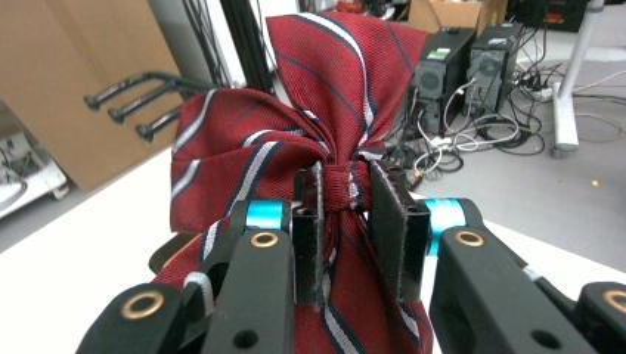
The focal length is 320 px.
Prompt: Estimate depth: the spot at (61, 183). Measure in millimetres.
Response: Roughly 1641 millimetres from the viewpoint.

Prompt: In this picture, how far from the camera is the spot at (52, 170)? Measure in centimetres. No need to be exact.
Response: 173 centimetres from the camera.

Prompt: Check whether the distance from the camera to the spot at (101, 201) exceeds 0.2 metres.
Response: yes

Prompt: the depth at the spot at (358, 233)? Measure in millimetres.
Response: Around 109 millimetres.

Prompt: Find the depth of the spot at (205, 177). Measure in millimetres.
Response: 141 millimetres or so.

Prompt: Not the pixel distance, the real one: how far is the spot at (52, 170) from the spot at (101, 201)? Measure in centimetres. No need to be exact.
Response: I get 165 centimetres.

